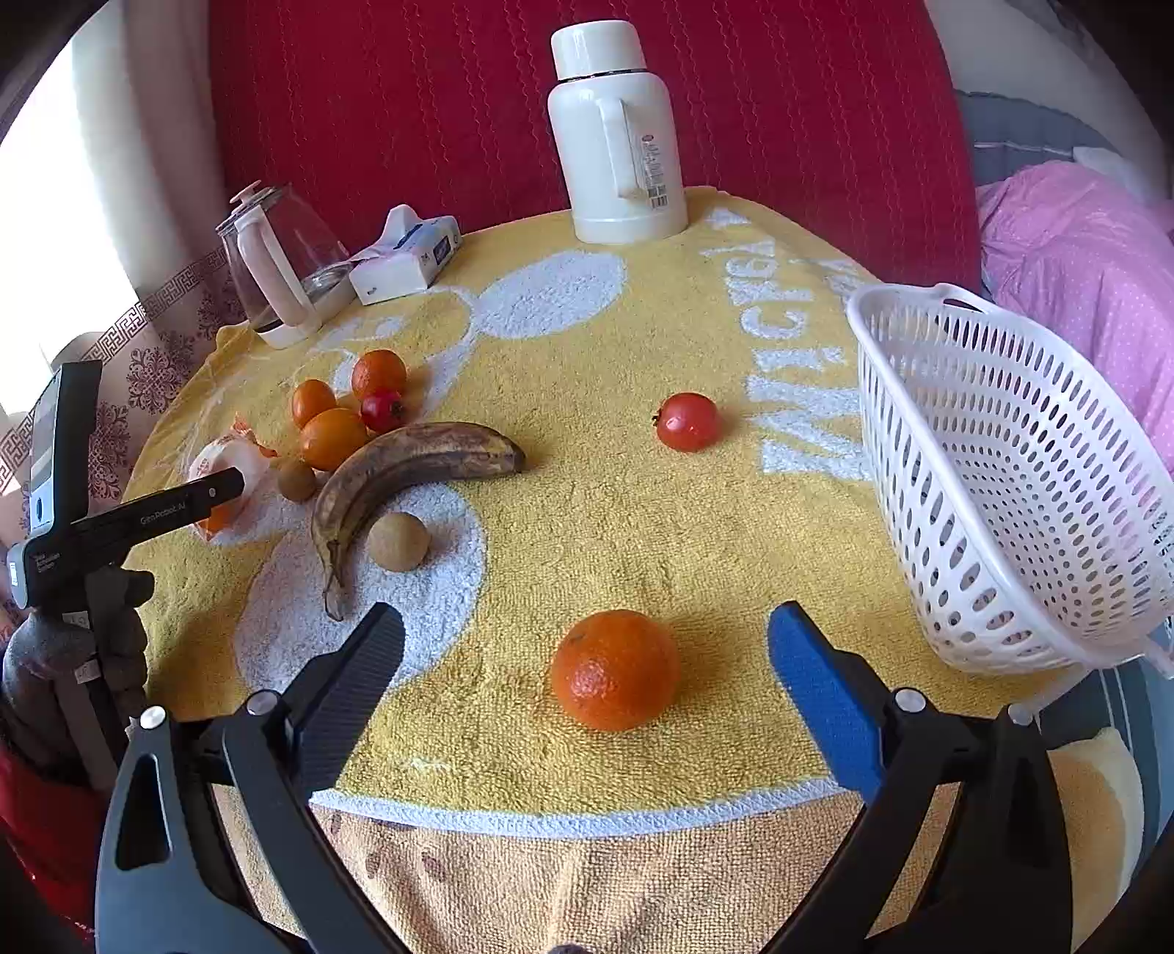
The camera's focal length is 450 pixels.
Question: Would sliding the orange seen at x=617, y=664 a little leftward in the image bring it nearer to the banana seen at x=430, y=452? Format: JSON
Answer: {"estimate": "yes"}

Question: If you edit the photo so the banana seen at x=430, y=452 and the orange seen at x=617, y=664 trade places, would the orange seen at x=617, y=664 then be on the left or right of the banana seen at x=430, y=452? Format: JSON
Answer: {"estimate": "left"}

